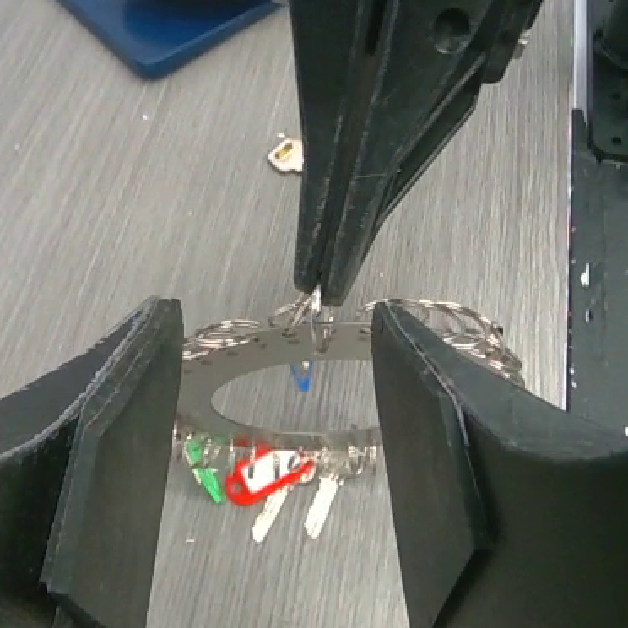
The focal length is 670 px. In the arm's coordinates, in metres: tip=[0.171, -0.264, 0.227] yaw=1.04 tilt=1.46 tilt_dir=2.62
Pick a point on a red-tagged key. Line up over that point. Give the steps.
Red-tagged key: pixel (276, 470)
Where the gripper would land: (314, 505)
Gap right in the picture ~ -0.019 m
Gap up in the picture ~ 0.017 m
Picture right, in the arm's axes = (cos(yaw), sin(yaw)) = (cos(1.04), sin(1.04)) = (0.506, 0.862)
Picture up, in the arm's axes = (-sin(yaw), cos(yaw)) = (-0.862, 0.506)
Move = gap right * picture right + gap up * picture up = -0.019 * (0.506, 0.862) + 0.017 * (-0.862, 0.506) = (-0.024, -0.008) m
Target = tip + move = (0.171, -0.264) + (-0.024, -0.008) = (0.147, -0.272) m
Distance to move = sqrt((-0.024)**2 + (-0.008)**2) = 0.025 m
Lined up before moving (within 0.02 m)? 0.025 >= 0.02, so no
